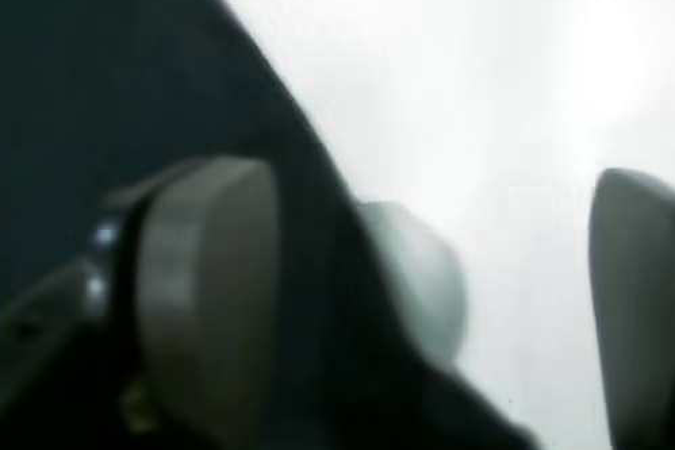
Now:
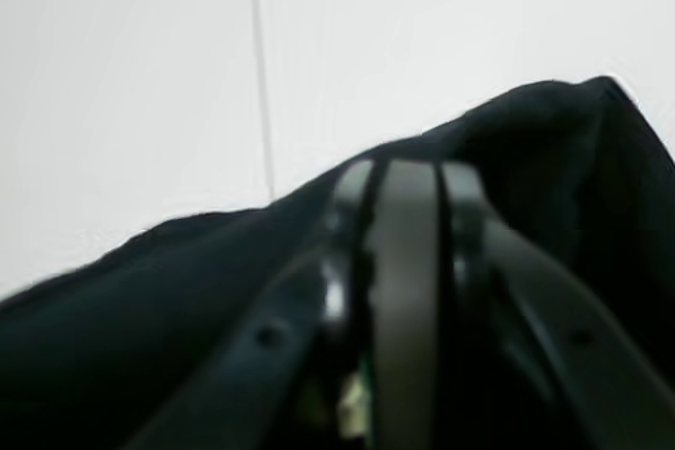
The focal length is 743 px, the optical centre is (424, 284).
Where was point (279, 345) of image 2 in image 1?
on the gripper
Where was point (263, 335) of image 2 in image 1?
on the gripper
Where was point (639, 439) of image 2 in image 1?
on the gripper
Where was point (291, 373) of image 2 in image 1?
on the gripper
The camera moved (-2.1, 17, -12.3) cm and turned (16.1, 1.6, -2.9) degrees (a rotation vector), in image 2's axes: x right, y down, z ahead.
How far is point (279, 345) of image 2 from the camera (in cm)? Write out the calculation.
Match in image 1: it moves with the camera, so can't triangulate
Depth ≈ 8.6 cm
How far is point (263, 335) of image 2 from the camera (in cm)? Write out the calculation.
Match in image 1: it moves with the camera, so can't triangulate
Depth ≈ 8.9 cm
